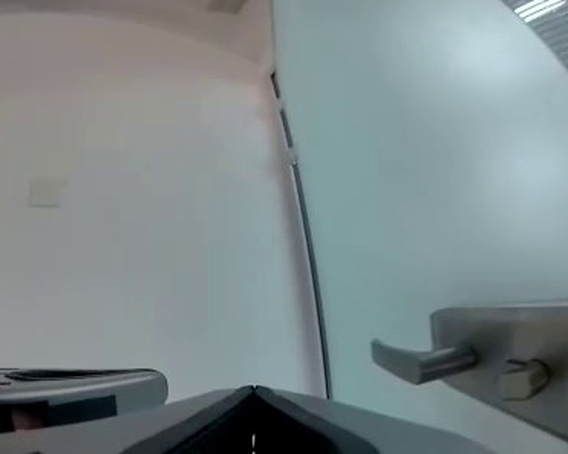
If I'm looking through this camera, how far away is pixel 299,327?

32.7 in

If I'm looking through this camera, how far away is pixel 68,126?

19.9 in

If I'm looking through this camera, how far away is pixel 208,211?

29.4 in

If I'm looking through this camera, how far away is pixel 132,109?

26.0 in

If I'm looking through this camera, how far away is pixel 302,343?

32.1 in

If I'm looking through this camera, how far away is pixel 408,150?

27.7 in

